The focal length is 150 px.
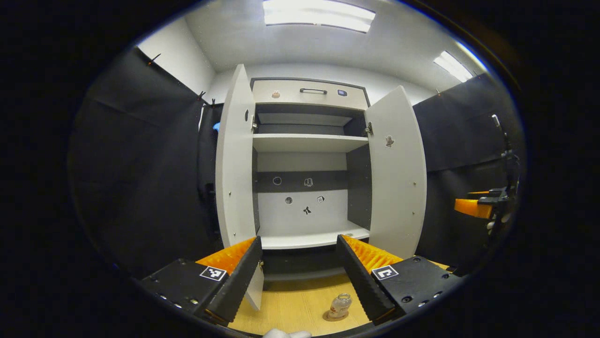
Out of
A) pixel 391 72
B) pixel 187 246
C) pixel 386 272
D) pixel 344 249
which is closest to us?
pixel 386 272

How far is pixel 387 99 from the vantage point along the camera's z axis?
0.40m

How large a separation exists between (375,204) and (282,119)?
0.57 m

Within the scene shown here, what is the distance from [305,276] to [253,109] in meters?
0.76

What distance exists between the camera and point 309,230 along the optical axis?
2.104 ft

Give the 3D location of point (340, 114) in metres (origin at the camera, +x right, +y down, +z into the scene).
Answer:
(0.163, -0.284, 0.606)

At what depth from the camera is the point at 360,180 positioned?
64.9 cm

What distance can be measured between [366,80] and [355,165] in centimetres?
183.0

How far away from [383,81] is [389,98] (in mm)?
2060

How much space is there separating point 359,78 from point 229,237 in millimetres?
2327

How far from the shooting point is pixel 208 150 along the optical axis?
3.155ft

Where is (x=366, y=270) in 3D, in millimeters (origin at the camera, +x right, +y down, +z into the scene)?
(42, 73, 72)

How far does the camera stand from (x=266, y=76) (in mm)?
1460

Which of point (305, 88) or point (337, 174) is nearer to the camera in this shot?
point (305, 88)

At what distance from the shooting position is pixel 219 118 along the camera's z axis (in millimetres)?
1001

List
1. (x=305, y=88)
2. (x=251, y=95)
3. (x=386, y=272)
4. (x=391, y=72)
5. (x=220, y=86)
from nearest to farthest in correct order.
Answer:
1. (x=386, y=272)
2. (x=251, y=95)
3. (x=305, y=88)
4. (x=220, y=86)
5. (x=391, y=72)

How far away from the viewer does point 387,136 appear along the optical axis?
43.6 centimetres

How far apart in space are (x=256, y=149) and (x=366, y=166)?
47.7 cm

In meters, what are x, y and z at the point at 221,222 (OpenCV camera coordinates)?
(-0.139, 0.097, 0.218)

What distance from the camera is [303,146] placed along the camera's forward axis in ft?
2.10

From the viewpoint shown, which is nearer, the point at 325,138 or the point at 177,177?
the point at 325,138

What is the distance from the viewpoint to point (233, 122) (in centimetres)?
26.8

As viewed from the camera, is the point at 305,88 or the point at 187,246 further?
the point at 187,246
